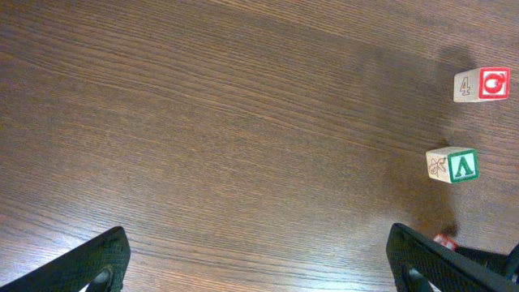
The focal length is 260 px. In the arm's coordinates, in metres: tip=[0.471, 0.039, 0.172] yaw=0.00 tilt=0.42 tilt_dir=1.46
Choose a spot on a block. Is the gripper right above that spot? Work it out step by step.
Block: pixel (482, 84)
Going straight down, the gripper lands at: (251, 172)
Error right in the picture ≈ 0.220 m
Error up in the picture ≈ 0.088 m
Picture right, in the arm's axes = (cos(yaw), sin(yaw)) = (cos(0.00), sin(0.00)) = (1.000, 0.000)
Picture up, in the arm's axes = (-sin(yaw), cos(yaw)) = (0.000, 1.000)
Move = error right × picture right + error up × picture up = 0.220 × (1.000, 0.000) + 0.088 × (0.000, 1.000) = (0.220, 0.088) m
Target = tip + move = (0.471, 0.039) + (0.220, 0.088) = (0.691, 0.127) m
Distance to move = √(0.220² + 0.088²) = 0.237 m
Lined up (within 0.02 m)? 0.237 ≥ 0.02, so no
